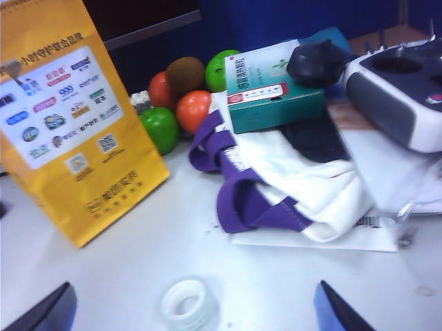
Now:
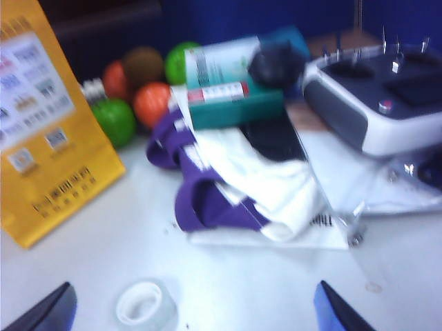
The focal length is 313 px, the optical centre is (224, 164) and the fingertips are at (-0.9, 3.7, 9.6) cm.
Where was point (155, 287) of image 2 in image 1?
[198, 285]
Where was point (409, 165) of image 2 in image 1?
out of view
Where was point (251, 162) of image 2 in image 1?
[292, 162]
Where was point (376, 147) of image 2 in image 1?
[425, 143]
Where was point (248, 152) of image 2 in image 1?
[289, 153]
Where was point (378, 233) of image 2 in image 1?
[431, 234]
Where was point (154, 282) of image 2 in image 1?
[197, 280]
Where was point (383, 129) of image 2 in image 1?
[433, 124]
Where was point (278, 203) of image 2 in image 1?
[321, 203]
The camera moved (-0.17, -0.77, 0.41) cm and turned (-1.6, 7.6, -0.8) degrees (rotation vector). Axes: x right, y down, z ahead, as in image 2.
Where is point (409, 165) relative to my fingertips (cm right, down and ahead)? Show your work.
Same point in image 1: out of view, so can't triangulate
Estimated depth ≈ 28.7 cm
Right of the camera ≈ 16.8 cm
Down from the camera ≈ 0.1 cm
Offset = (right, down, depth) - fingertips = (16.8, 0.1, 28.7) - (-0.9, 3.7, 9.6) = (17.7, -3.6, 19.1) cm
Between the fingers? no
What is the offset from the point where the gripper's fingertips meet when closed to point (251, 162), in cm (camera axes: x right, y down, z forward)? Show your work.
Same point in image 1: (292, 162)
Lens distortion: small
Corrected for the turn = (292, 162) rotated by (1.6, -7.6, 0.8) degrees = (250, 154)
Parallax in y = 154 - 162 = -8 px, too small to triangulate
Estimated depth ≈ 33.9 cm
Right of the camera = (x - centre x) × depth / focal length = (251 - 224) × 33.9 / 313 = 2.9 cm
Down from the camera = (y - centre y) × depth / focal length = (162 - 164) × 33.9 / 313 = -0.2 cm
Offset = (right, down, depth) - fingertips = (2.9, -0.2, 33.9) - (-0.9, 3.7, 9.6) = (3.8, -3.9, 24.3) cm
Between the fingers? no
